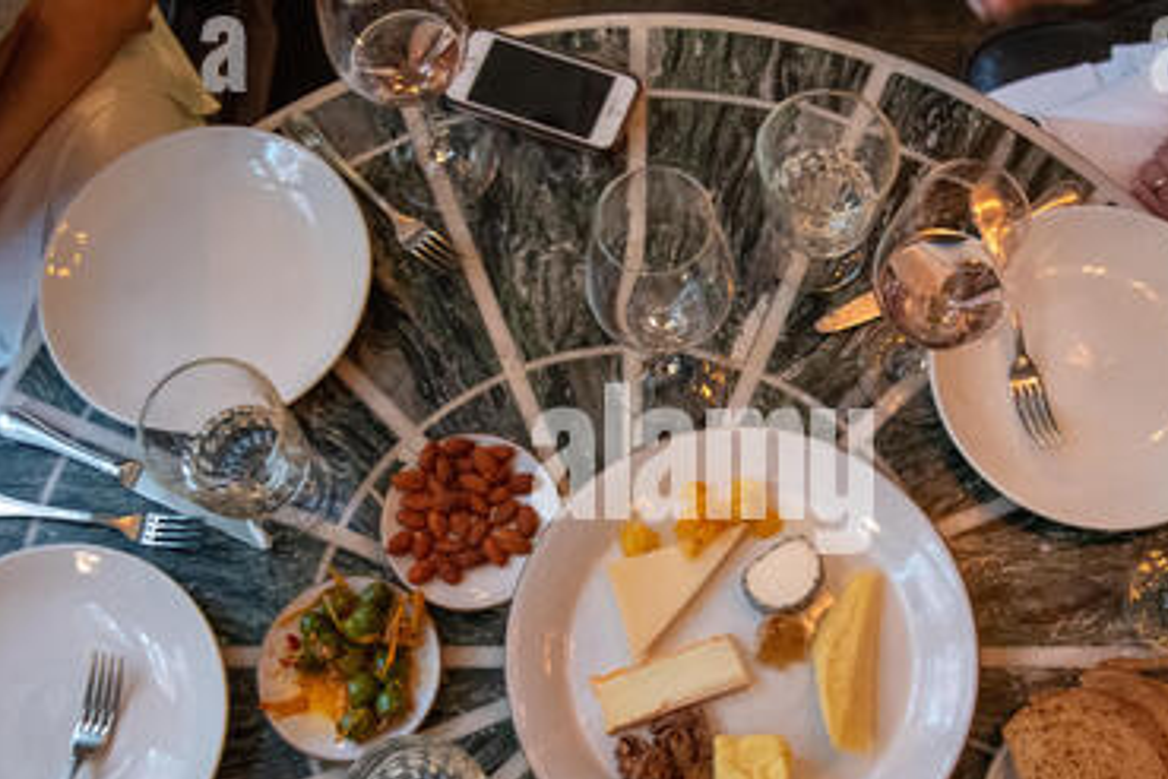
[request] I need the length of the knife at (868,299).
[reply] About 0.203 metres.
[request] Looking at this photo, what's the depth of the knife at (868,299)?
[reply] About 0.848 metres.
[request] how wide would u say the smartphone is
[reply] About 0.056 metres.
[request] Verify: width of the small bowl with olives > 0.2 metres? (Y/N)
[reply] N.
